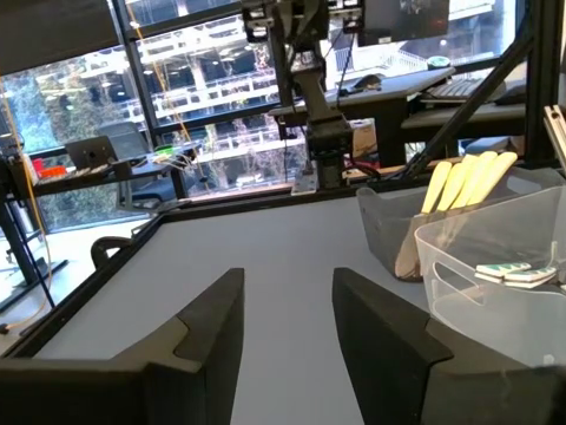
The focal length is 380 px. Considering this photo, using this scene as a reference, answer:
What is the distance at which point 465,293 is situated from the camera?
316 millimetres

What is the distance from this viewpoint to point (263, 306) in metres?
0.45

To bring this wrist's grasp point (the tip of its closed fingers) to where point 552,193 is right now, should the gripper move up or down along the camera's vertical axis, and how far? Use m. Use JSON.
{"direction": "up", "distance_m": 0.040}

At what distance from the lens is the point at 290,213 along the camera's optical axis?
0.74 m

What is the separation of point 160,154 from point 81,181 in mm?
524

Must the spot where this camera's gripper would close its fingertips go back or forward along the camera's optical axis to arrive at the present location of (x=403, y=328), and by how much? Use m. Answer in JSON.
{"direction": "back", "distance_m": 0.038}

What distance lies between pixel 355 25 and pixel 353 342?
0.59 metres

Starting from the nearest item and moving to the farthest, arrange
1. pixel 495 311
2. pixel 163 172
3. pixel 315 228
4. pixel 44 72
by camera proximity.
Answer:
pixel 495 311
pixel 315 228
pixel 163 172
pixel 44 72

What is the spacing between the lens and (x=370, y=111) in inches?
44.05

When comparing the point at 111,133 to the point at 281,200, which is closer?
the point at 281,200

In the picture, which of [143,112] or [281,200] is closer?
[281,200]

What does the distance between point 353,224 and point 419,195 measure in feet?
0.39

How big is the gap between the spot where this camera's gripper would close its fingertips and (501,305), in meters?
0.24

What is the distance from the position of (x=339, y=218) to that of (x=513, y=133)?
609 mm

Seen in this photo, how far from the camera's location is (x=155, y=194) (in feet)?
9.92

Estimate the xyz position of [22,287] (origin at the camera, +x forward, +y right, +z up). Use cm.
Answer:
(266.7, -193.4, -55.7)

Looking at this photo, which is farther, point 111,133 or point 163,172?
point 111,133

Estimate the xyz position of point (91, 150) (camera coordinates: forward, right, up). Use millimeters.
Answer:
(2321, -1213, 393)

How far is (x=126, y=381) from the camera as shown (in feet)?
0.11

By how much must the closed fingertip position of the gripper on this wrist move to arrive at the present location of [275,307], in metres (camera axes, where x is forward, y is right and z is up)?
(0.331, -0.011, -0.090)

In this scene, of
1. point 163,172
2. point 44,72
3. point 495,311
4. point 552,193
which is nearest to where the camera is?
point 495,311

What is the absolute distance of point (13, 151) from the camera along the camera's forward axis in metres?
2.10

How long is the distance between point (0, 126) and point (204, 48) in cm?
191.8

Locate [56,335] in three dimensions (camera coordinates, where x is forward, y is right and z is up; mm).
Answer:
(456, -287, -156)

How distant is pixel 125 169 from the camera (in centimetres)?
212.0

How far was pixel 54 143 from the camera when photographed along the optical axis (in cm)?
323.9

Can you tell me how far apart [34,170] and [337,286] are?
2.75 meters
